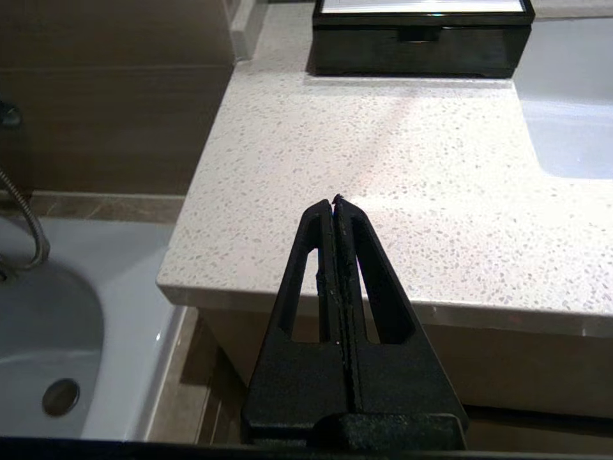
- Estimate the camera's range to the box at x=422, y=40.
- 43 centimeters
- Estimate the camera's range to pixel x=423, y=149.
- 39 centimeters
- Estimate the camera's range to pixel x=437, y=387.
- 8 centimeters
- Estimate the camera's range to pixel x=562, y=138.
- 54 centimeters
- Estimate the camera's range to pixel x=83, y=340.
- 75 centimeters
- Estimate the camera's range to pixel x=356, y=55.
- 45 centimeters
